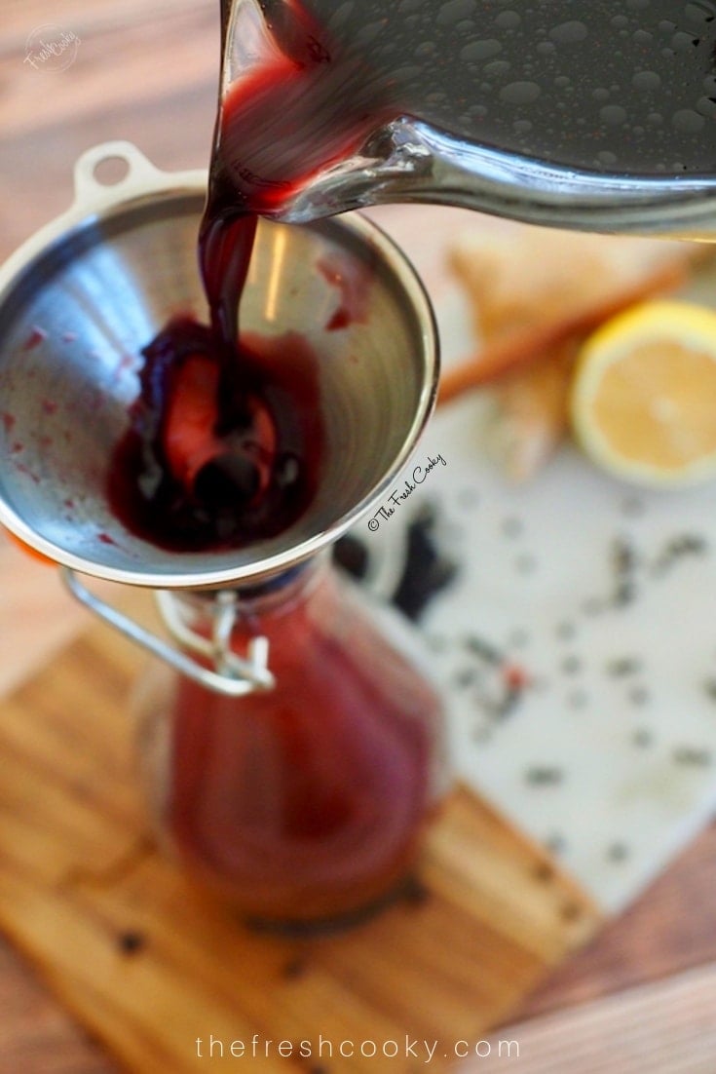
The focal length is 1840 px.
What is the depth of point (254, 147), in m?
0.387
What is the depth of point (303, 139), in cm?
38.3
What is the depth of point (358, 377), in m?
0.424
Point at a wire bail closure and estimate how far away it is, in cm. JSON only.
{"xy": [199, 644], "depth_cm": 46.0}
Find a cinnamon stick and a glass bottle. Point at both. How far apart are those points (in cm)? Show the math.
Cinnamon stick: pixel (549, 334), depth ≈ 64.5 cm
Glass bottle: pixel (297, 751), depth ≈ 49.2 cm
Offset in the image plane ≈ 15.4 cm
Depth offset = 64.5 - 49.2 = 15.3 cm
Distance = sqrt(offset in the image plane^2 + depth offset^2) = sqrt(15.4^2 + 15.3^2) = 21.7 cm
